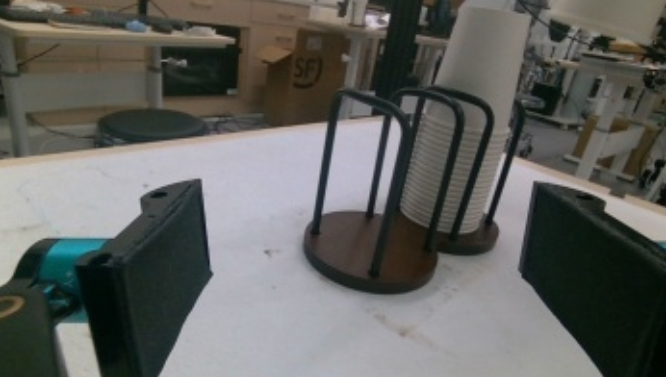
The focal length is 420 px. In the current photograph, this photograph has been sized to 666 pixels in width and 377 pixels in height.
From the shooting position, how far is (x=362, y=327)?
0.26 meters

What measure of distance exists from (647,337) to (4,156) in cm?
228.5

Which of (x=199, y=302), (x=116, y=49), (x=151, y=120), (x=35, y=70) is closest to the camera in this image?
(x=199, y=302)

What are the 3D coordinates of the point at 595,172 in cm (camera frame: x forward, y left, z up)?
(309.0, -193.6, 11.9)

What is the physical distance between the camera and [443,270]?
1.106 feet

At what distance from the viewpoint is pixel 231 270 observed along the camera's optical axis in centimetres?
29.4

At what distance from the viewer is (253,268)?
11.79 inches

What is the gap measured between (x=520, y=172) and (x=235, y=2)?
2676 millimetres

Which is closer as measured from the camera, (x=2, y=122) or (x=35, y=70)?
(x=35, y=70)

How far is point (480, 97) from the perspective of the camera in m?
0.33

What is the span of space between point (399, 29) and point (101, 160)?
139.6 cm

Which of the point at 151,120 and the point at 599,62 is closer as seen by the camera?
the point at 151,120

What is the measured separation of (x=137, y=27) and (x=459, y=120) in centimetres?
152.9

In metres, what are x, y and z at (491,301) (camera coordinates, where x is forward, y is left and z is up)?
(0.306, -0.117, -0.083)

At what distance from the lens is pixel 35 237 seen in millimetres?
293

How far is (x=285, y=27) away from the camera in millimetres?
3125

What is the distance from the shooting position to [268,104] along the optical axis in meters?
3.08

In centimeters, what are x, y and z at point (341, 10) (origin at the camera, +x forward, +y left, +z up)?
(269.7, -5.5, 113.6)

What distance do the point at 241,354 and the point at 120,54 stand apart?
233.1cm

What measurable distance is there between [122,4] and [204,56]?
0.64m

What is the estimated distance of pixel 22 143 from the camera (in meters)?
1.58

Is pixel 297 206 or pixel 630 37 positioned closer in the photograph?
pixel 630 37

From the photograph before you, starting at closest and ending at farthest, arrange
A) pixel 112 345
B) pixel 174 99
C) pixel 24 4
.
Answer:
pixel 112 345, pixel 24 4, pixel 174 99
